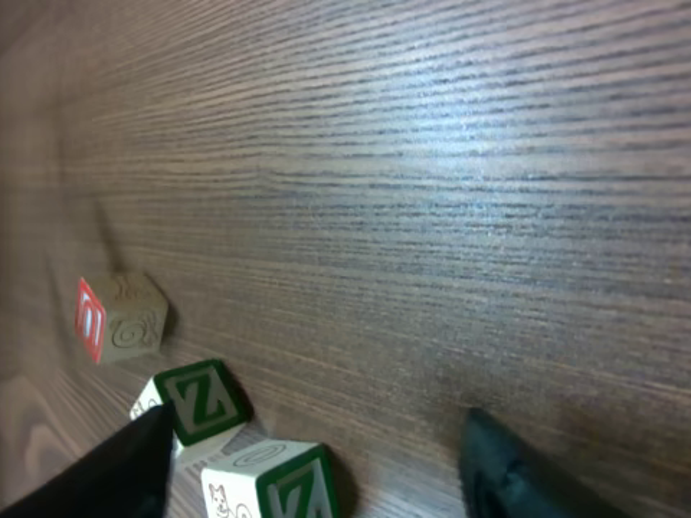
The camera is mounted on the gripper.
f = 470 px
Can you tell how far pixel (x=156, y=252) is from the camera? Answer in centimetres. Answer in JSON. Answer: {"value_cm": 21.8}
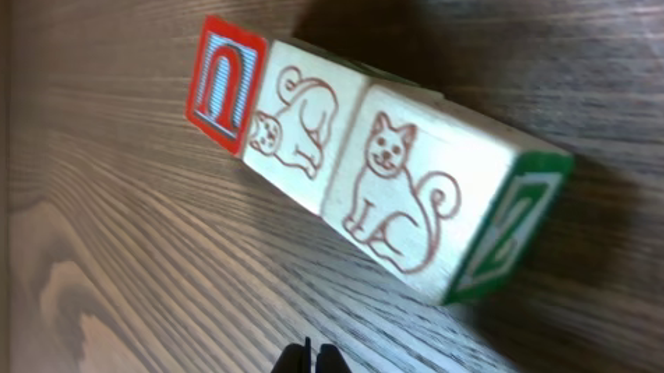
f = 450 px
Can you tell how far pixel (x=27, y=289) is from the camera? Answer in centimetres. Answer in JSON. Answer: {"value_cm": 37.7}
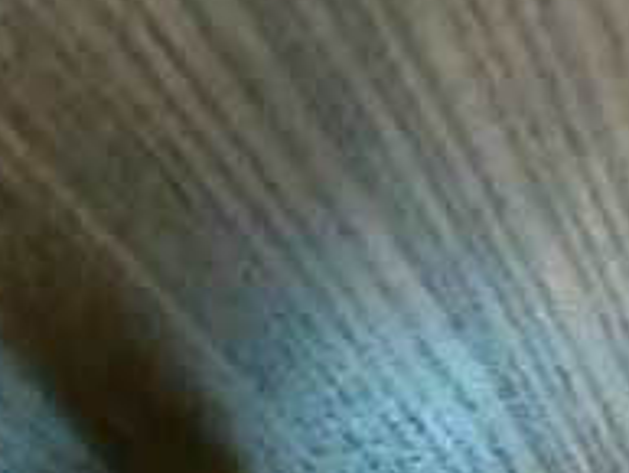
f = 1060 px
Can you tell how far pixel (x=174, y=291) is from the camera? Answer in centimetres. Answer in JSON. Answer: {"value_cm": 8.1}
